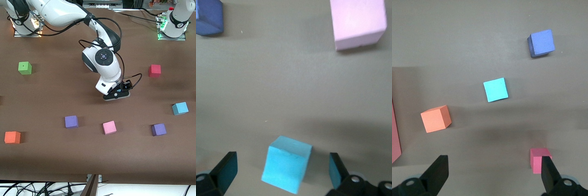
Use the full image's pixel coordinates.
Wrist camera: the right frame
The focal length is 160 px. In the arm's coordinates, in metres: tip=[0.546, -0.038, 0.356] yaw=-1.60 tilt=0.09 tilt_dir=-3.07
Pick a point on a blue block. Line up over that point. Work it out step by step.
Blue block: at (495, 89)
Spot straight below the gripper: (501, 98)
Gap right in the picture ≈ -0.015 m
Gap up in the picture ≈ 0.039 m
Picture right, in the arm's axes = (cos(yaw), sin(yaw)) = (cos(-1.60), sin(-1.60)) = (-0.029, -1.000)
Picture up, in the arm's axes = (-sin(yaw), cos(yaw)) = (1.000, -0.029)
Move = gap right × picture right + gap up × picture up = -0.015 × (-0.029, -1.000) + 0.039 × (1.000, -0.029) = (0.039, 0.014) m
Target = tip + move = (0.546, -0.038) + (0.039, 0.014) = (0.585, -0.024) m
Length of the move = √(0.039² + 0.014²) = 0.041 m
Lined up to begin with (within 0.02 m)? 0.041 ≥ 0.02, so no
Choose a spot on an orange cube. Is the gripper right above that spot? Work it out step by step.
Orange cube: at (436, 118)
Spot straight below the gripper: (501, 98)
Gap right in the picture ≈ -0.192 m
Gap up in the picture ≈ -0.042 m
Picture right, in the arm's axes = (cos(yaw), sin(yaw)) = (cos(-1.60), sin(-1.60)) = (-0.029, -1.000)
Picture up, in the arm's axes = (-sin(yaw), cos(yaw)) = (1.000, -0.029)
Move = gap right × picture right + gap up × picture up = -0.192 × (-0.029, -1.000) + (-0.042) × (1.000, -0.029) = (-0.036, 0.193) m
Target = tip + move = (0.546, -0.038) + (-0.036, 0.193) = (0.510, 0.155) m
Length of the move = √((-0.036)² + 0.193²) = 0.196 m
Lined up (within 0.02 m)? 0.196 ≥ 0.02, so no
